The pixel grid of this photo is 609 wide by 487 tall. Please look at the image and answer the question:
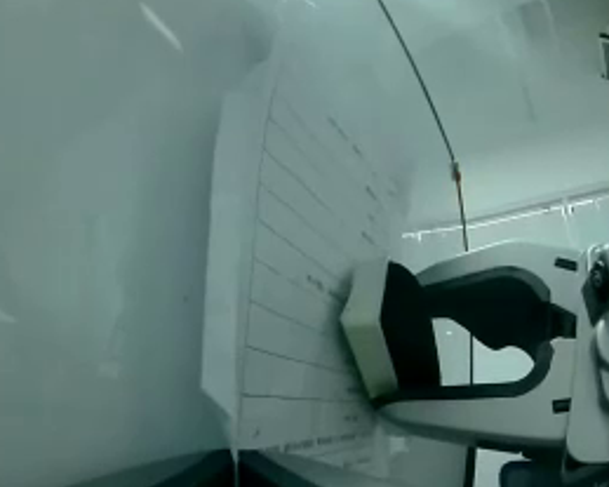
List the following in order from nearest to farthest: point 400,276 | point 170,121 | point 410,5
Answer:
1. point 170,121
2. point 400,276
3. point 410,5

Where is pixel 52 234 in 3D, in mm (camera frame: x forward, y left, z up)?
(78, 64, 4)

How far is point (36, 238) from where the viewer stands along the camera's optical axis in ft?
0.242

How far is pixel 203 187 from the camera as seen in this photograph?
0.428 feet

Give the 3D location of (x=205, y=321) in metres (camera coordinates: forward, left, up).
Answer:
(0.122, 0.035, -0.028)

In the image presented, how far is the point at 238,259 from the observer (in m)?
0.133

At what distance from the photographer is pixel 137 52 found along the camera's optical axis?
0.370ft

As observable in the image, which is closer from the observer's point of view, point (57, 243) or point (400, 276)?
point (57, 243)

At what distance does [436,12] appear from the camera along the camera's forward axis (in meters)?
1.903

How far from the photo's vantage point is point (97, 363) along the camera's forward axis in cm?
8.1

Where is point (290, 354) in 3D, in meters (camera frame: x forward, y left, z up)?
(0.144, 0.005, -0.046)

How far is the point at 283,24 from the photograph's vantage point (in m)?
0.210

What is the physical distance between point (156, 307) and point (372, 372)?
0.442ft

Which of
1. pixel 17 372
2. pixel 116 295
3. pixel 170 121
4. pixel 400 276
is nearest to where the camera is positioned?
pixel 17 372

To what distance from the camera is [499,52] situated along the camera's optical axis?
6.312ft

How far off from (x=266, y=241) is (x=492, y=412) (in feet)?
0.465

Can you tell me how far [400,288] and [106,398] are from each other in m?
0.159

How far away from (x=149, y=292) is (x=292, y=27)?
200mm

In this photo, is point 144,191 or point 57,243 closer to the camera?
point 57,243

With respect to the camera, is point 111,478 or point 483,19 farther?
point 483,19

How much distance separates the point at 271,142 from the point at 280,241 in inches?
1.83

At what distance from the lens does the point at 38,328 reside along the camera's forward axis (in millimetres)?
70

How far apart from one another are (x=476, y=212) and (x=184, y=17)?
2.105 meters
